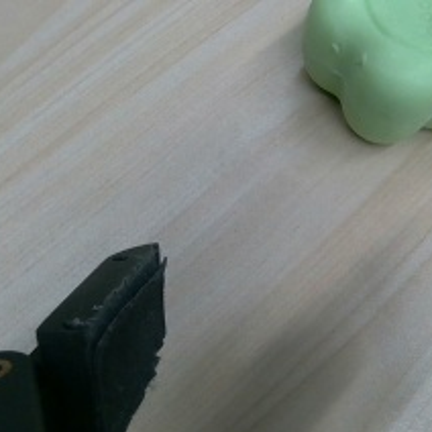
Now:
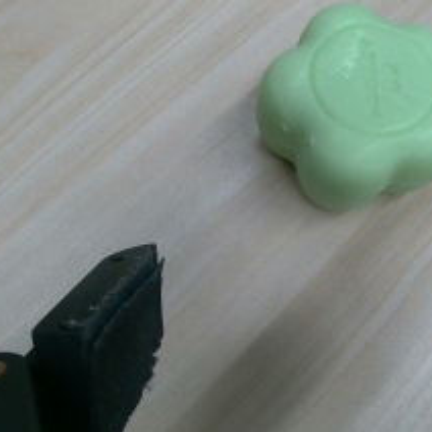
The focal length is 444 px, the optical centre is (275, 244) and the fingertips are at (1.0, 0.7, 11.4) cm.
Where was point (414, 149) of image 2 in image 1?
out of view
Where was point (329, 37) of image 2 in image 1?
out of view
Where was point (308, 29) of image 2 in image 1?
out of view
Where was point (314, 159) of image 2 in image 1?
[366, 79]
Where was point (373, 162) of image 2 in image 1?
[428, 80]
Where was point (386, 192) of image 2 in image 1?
[431, 126]
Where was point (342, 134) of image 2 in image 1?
[396, 50]
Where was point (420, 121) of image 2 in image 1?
out of view
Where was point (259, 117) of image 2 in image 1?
[305, 45]
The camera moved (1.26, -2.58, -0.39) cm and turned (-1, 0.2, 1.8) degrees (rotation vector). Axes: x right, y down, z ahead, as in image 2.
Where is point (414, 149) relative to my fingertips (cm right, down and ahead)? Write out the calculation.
Match in image 1: out of view, so can't triangulate
Estimated depth ≈ 12.8 cm
Right of the camera = (x - centre x) × depth / focal length = (414 - 275) × 12.8 / 444 = 4.0 cm
Down from the camera = (y - centre y) × depth / focal length = (149 - 244) × 12.8 / 444 = -2.7 cm
Offset = (right, down, depth) - fingertips = (4.0, -2.7, 12.8) - (1.0, 0.7, 11.4) = (3.0, -3.4, 1.4) cm
If I closed now, would that point be between the fingertips? no
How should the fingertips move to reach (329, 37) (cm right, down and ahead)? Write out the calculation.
Match in image 1: out of view, so can't triangulate
Estimated depth ≈ 13.5 cm
Right of the camera = (x - centre x) × depth / focal length = (329 - 275) × 13.5 / 444 = 1.6 cm
Down from the camera = (y - centre y) × depth / focal length = (37 - 244) × 13.5 / 444 = -6.3 cm
Offset = (right, down, depth) - fingertips = (1.6, -6.3, 13.5) - (1.0, 0.7, 11.4) = (0.6, -7.0, 2.1) cm
If I closed now, would that point be between the fingertips? no
